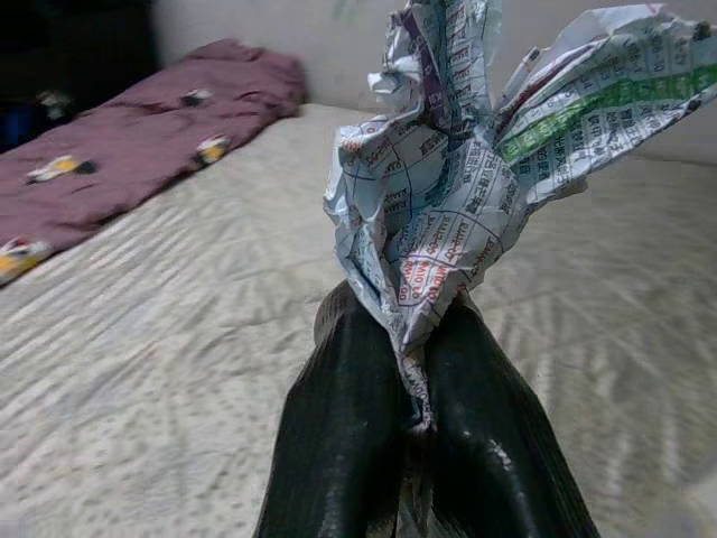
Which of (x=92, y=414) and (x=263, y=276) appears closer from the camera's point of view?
(x=92, y=414)

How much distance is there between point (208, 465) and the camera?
46.1 cm

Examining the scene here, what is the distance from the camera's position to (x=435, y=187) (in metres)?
0.082

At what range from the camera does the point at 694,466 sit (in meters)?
0.481

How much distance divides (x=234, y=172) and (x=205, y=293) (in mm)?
411

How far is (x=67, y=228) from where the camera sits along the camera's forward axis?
786 millimetres

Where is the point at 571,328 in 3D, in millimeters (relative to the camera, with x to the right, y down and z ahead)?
(300, 88, 637)

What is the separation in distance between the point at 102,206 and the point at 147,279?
242mm

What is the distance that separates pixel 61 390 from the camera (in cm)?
53.0

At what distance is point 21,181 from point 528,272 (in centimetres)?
99.0

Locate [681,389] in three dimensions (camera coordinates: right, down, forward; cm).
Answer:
(39.9, 15.1, 56.0)

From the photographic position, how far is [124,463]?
461 mm

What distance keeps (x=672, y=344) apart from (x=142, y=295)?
0.752 metres

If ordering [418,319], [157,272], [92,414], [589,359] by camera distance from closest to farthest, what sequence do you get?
[418,319] → [92,414] → [589,359] → [157,272]

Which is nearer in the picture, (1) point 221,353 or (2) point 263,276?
(1) point 221,353

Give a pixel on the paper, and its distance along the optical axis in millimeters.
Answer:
(471, 168), 80 millimeters

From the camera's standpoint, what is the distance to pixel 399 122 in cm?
8.1

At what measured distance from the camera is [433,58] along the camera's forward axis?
3.31 inches
